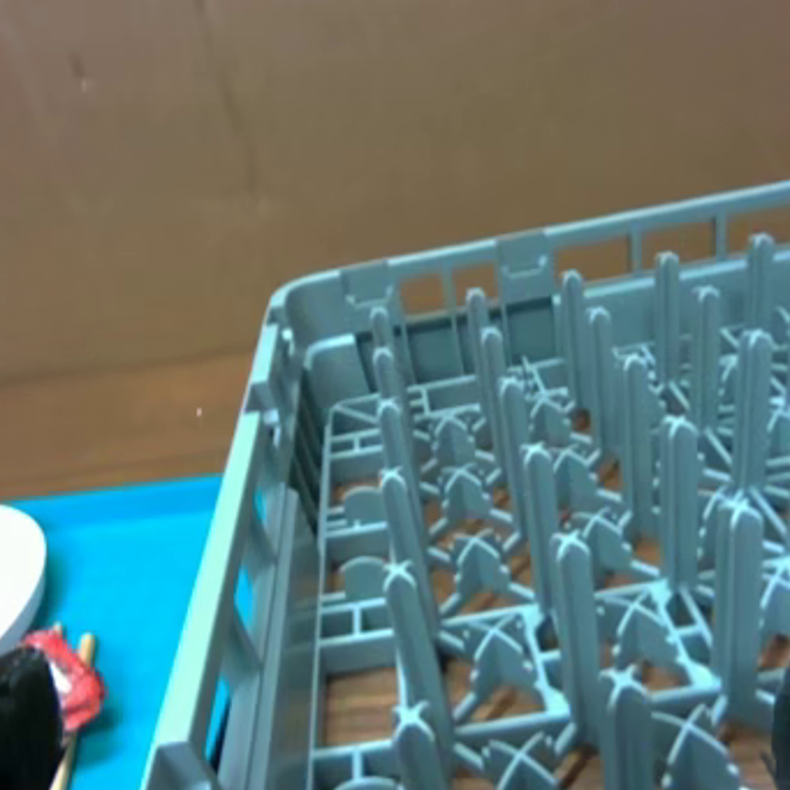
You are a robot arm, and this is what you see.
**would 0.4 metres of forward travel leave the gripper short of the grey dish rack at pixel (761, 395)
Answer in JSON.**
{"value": false}

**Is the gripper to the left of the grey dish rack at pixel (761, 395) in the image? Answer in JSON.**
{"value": true}

